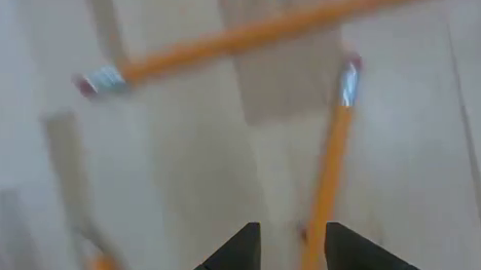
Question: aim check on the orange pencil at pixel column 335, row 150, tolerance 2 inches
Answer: Yep.

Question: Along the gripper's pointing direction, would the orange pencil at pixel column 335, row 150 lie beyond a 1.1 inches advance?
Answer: Yep.

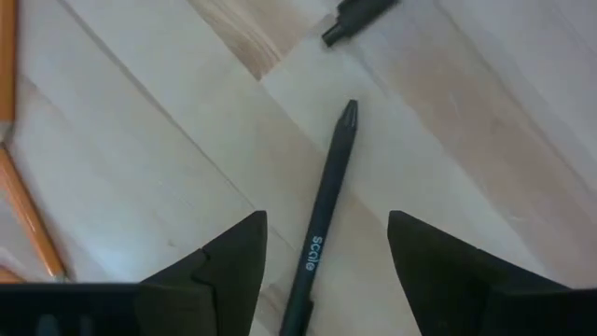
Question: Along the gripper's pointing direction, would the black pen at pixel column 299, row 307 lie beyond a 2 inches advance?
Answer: Nope.

